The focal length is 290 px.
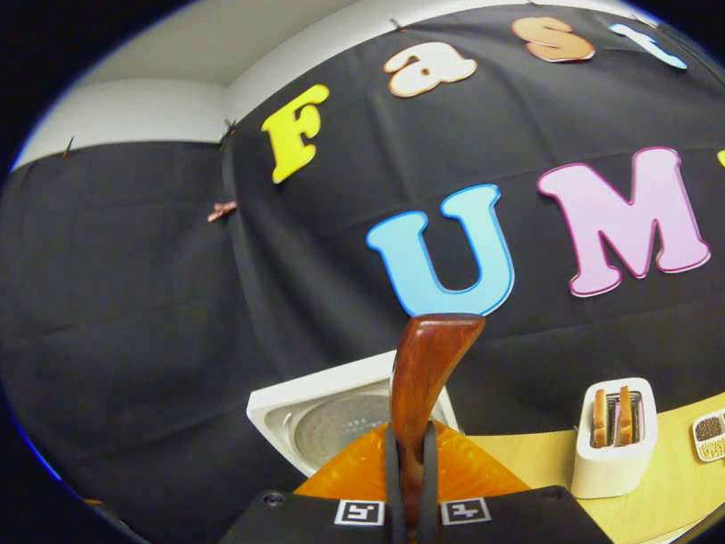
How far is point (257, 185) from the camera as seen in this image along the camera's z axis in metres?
0.79

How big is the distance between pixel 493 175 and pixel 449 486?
630 millimetres

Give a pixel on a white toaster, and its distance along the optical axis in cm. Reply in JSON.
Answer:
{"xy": [614, 454], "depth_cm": 18.2}

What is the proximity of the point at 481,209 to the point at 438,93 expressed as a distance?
0.37 meters

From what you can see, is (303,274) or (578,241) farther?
(303,274)

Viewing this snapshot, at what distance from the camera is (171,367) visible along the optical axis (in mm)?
796

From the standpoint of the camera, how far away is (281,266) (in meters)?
0.77

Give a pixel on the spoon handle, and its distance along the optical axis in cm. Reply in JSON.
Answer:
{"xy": [425, 369], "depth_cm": 9.7}

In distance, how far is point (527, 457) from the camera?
0.40 m

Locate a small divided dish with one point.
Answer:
(722, 431)

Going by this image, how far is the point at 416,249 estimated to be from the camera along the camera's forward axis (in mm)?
655

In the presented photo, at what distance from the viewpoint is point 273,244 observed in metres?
0.77

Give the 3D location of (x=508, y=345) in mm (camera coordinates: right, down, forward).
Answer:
(331, 190, 576)

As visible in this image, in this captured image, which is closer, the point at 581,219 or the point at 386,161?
the point at 581,219

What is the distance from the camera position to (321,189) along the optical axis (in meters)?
0.74

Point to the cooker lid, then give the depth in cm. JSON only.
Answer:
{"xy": [318, 422], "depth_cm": 29.1}

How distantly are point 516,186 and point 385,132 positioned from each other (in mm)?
360

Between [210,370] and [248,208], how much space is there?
0.62 m

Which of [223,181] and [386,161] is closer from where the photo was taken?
[386,161]

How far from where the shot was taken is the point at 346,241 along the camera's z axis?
0.72 m

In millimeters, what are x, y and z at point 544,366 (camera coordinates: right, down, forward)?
(413, 243, 527)
